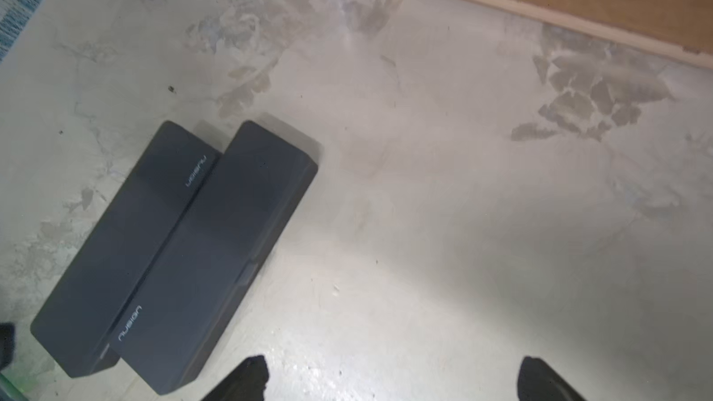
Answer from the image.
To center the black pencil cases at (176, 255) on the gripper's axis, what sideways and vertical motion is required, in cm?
left: 17.2 and down: 5.1
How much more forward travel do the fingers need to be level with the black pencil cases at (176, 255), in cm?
13.4
